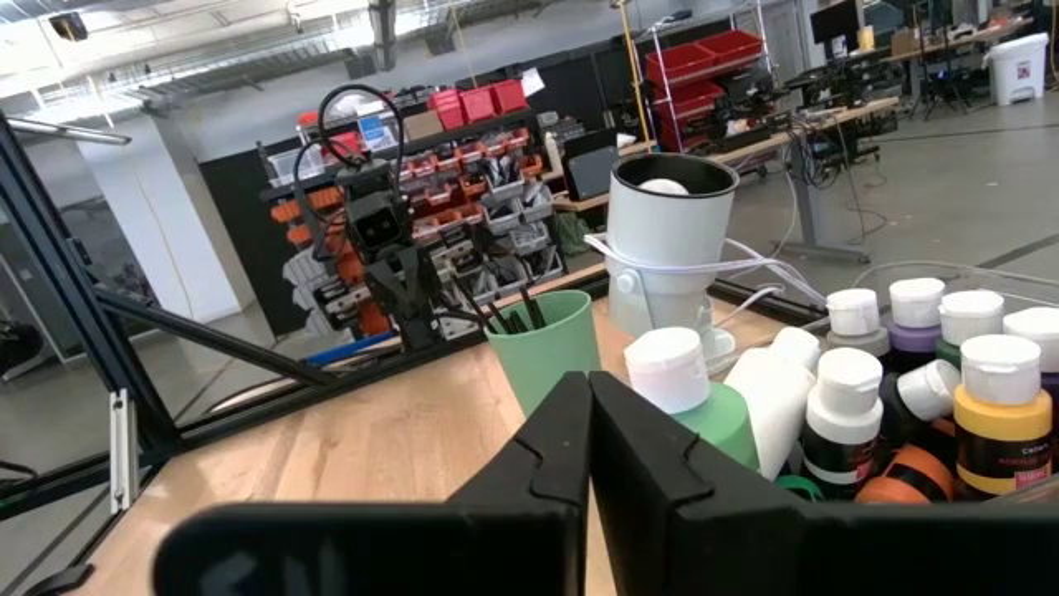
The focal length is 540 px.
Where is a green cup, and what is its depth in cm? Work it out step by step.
Position in the image: (553, 350)
Opposite edges: (504, 368), (592, 323)
Apparent span = sqrt((592 - 504)^2 + (368 - 323)^2) = 99 px
Actual span: about 7.4 cm
Distance from the camera = focal length * actual span / apparent span = 540 * 7.4 / 99 = 40.4 cm
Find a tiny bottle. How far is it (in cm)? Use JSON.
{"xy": [844, 408], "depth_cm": 26.7}
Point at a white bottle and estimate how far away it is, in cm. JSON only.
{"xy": [770, 378], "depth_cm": 29.9}
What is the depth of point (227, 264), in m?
4.614
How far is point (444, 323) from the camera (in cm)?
79.7
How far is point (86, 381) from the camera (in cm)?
412.6
